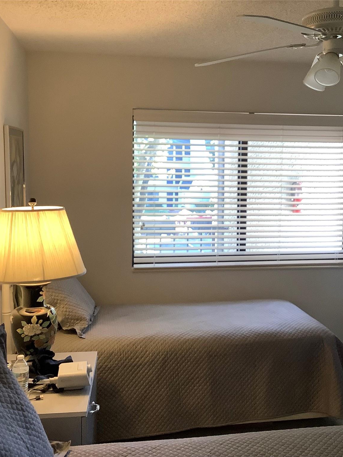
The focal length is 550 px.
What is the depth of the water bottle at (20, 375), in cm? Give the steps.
Edge pixels: (19, 354), (27, 395)
Actual size ~ 16.5 cm
Size in pixels = sqrt((27 - 19)**2 + (395 - 354)**2) = 42 px
Distance = focal length * actual size / size in pixels = 550 * 16.5 / 42 = 216.1 cm
